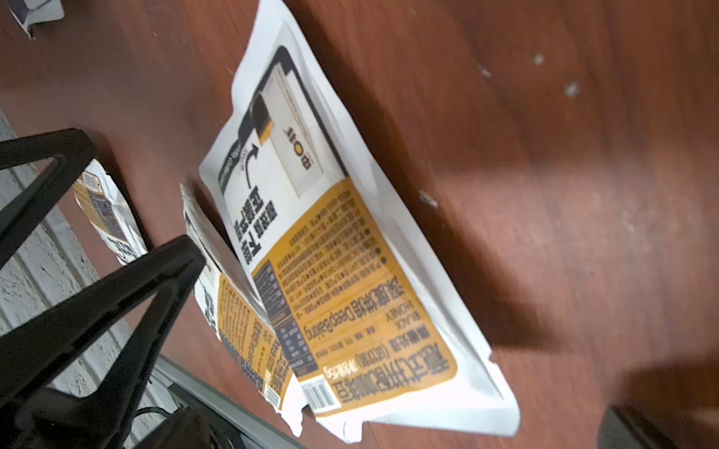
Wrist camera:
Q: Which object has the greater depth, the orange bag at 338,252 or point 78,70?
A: Point 78,70 lies farther out.
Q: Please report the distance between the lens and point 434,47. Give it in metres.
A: That's 0.085 metres.
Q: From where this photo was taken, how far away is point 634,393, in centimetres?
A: Point 634,393 sits about 8.9 centimetres away.
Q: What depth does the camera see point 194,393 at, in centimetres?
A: I'd say 48.6 centimetres.
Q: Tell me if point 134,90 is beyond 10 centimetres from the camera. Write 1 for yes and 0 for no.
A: 1
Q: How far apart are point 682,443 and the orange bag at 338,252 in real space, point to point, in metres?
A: Looks like 0.095 metres.
